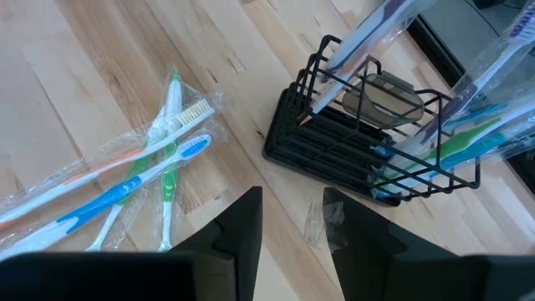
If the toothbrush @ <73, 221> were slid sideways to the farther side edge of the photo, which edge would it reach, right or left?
Right.
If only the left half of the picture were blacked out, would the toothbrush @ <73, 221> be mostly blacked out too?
Yes.
